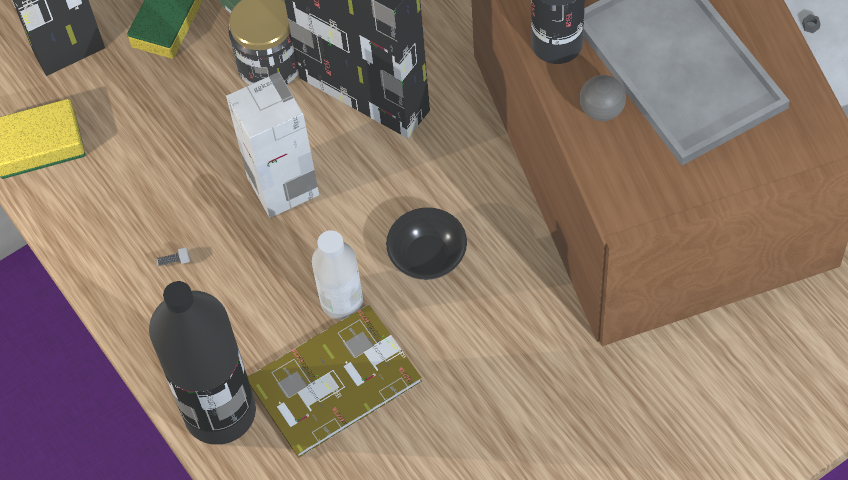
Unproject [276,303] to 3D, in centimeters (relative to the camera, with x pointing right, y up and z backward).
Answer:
(-18.2, -7.9, -235.3)

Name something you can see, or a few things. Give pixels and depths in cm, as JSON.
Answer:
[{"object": "bowl", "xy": [426, 243], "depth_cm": 237.8}, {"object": "bolt", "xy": [174, 258], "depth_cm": 237.4}]

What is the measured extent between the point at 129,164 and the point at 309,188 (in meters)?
0.247

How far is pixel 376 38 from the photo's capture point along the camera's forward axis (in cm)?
228.9

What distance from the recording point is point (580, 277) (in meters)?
2.278

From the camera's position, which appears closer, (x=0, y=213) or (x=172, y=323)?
(x=172, y=323)

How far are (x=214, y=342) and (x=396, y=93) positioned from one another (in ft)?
1.539

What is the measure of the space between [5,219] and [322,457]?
107.6 cm

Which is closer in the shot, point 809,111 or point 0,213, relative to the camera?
point 809,111

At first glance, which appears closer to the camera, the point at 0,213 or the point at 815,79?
the point at 815,79

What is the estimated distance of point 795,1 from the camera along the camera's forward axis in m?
2.366

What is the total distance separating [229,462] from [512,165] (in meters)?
0.527

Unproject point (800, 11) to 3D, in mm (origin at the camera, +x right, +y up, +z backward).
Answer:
(467, 283, -2358)

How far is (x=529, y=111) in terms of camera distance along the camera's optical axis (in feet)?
7.421

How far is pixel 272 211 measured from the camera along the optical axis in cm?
240.0

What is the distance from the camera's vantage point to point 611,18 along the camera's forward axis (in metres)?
2.226

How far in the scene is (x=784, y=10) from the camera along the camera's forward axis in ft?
7.294

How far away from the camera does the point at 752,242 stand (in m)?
2.193
